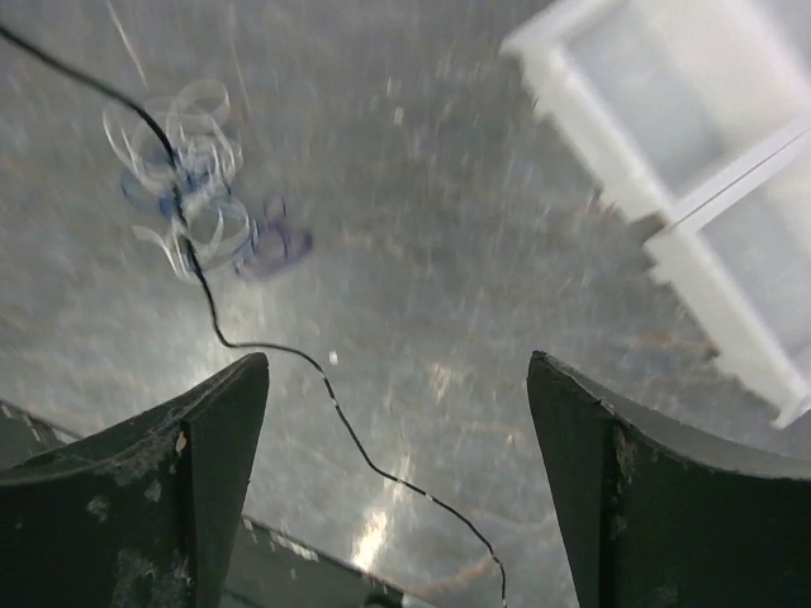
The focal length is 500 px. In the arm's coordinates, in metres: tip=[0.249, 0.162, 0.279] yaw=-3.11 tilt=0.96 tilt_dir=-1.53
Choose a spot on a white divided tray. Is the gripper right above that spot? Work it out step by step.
White divided tray: pixel (679, 98)
Going straight down, the gripper lands at: (405, 350)
Gap right in the image ~ 0.224 m
Gap up in the image ~ 0.200 m
Image right, in the arm's axes = (cos(yaw), sin(yaw)) = (cos(-3.11), sin(-3.11)) = (-1.000, -0.032)
Image up, in the arm's axes = (-sin(yaw), cos(yaw)) = (0.032, -1.000)
Move = gap right * image right + gap up * image up = 0.224 * (-1.000, -0.032) + 0.200 * (0.032, -1.000) = (-0.218, -0.207) m
Target = tip + move = (0.249, 0.162) + (-0.218, -0.207) = (0.031, -0.045) m
Length of the move = sqrt((-0.218)**2 + (-0.207)**2) = 0.301 m
Lined up (within 0.02 m)? 0.301 >= 0.02, so no
